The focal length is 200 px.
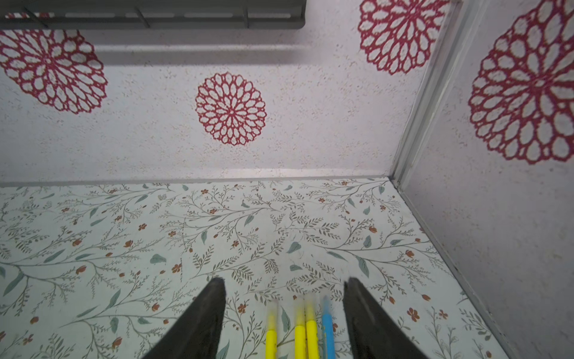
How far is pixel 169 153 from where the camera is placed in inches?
21.98

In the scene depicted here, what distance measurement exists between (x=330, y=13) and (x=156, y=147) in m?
0.518

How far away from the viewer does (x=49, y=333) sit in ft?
0.963

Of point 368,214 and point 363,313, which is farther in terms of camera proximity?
point 368,214

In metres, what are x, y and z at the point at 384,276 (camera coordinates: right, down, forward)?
(0.175, 0.165, 0.352)

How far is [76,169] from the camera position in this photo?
56.9cm

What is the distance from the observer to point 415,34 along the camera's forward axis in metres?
0.420

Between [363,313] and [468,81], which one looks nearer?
[363,313]

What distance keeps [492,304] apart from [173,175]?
76.3 centimetres

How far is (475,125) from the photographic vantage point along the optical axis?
37.8cm

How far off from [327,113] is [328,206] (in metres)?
0.219

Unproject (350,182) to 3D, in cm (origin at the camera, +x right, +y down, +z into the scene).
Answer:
(18.1, 1.8, 55.0)

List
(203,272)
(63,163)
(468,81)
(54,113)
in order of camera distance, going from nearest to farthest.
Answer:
(203,272), (468,81), (54,113), (63,163)

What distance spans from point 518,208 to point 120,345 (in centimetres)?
61.8

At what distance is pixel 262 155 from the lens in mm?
573

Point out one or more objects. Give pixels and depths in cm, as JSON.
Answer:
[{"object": "pens", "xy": [299, 336], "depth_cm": 27.7}]

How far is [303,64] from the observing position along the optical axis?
44.8 cm

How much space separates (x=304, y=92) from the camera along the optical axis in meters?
0.481
